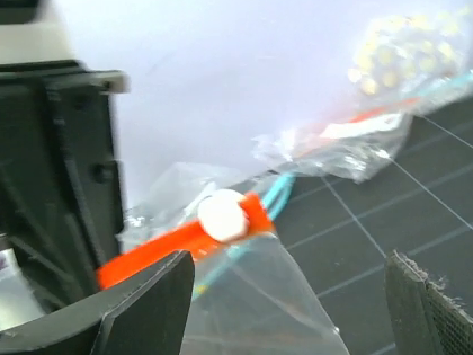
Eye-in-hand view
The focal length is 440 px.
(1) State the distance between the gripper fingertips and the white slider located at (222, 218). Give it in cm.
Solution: 2.7 cm
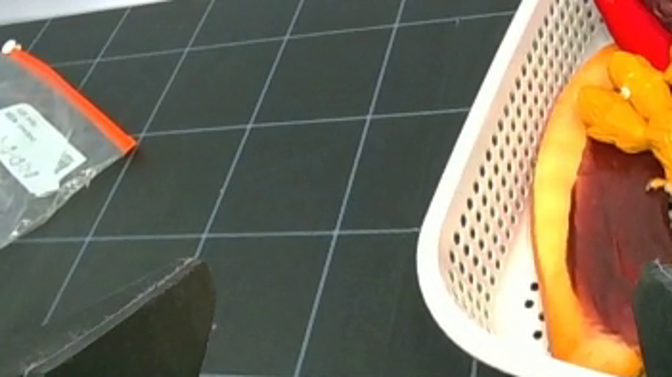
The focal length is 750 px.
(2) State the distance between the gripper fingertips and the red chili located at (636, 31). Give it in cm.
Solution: 36.4 cm
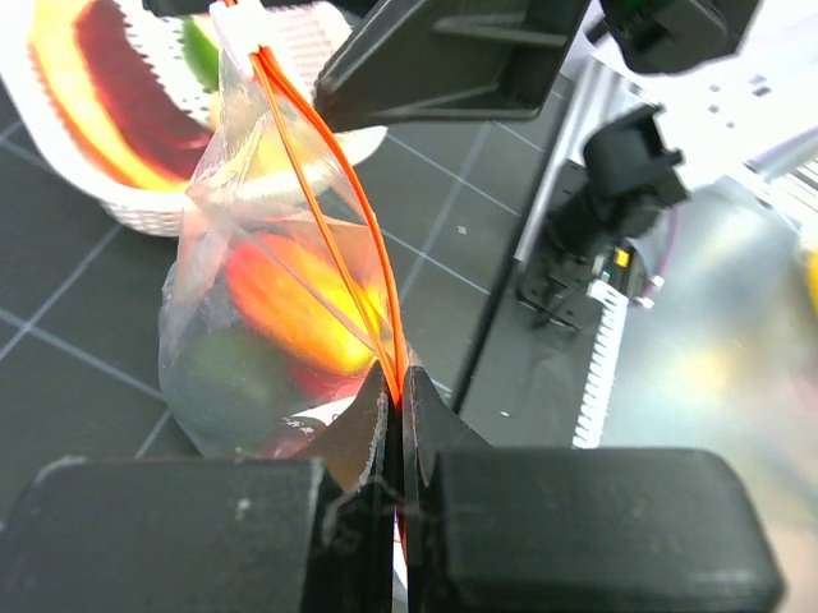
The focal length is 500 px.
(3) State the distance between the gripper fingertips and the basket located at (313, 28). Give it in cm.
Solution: 40.0 cm
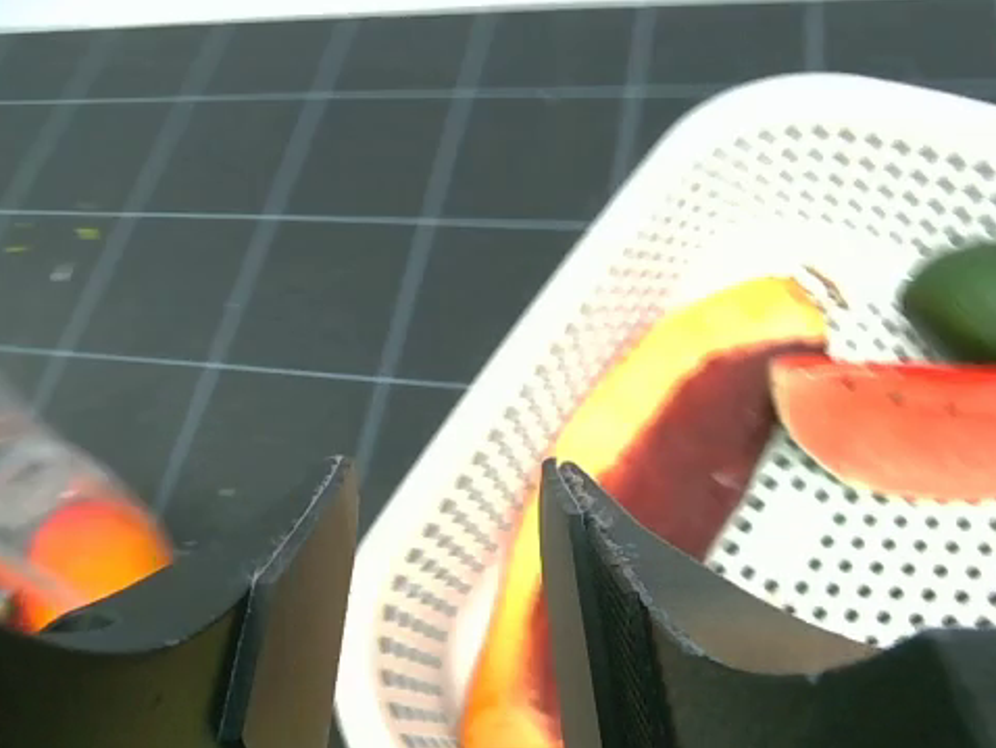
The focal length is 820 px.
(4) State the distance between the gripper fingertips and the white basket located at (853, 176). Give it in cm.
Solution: 32.0 cm
